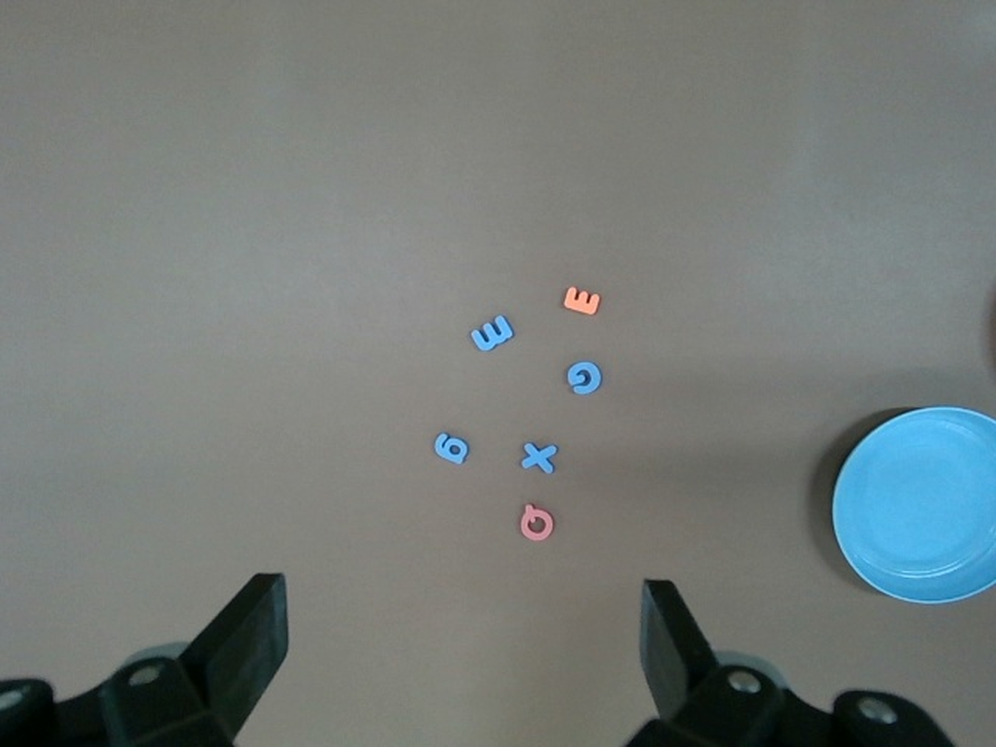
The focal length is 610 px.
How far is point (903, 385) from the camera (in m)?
0.599
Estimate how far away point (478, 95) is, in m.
0.586
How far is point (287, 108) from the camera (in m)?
0.593
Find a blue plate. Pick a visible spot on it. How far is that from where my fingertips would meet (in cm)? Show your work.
Where the fingertips would meet: pixel (464, 608), depth ≈ 16.4 cm
Blue plate: pixel (914, 497), depth ≈ 60.4 cm
Ahead = object depth - fingertip depth = 60.4 - 16.4 = 44.0 cm
Right of the fingertips ≈ 42.6 cm
Down from the fingertips ≈ 5.6 cm
Distance = sqrt(ahead^2 + right^2 + down^2) = sqrt(44.0^2 + 42.6^2 + 5.6^2) = 61.5 cm
